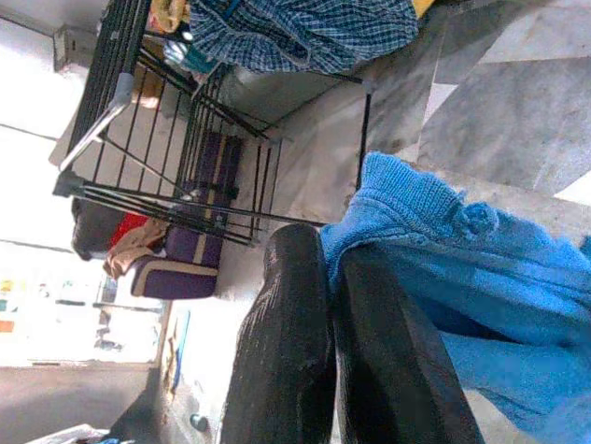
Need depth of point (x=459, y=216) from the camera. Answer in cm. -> Around 8 cm
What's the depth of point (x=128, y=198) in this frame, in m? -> Around 1.27 m
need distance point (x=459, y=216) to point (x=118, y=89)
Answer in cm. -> Around 66 cm
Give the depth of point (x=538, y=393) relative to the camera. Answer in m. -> Around 0.11 m
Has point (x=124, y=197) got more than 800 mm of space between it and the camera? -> Yes
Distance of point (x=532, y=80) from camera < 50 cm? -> No
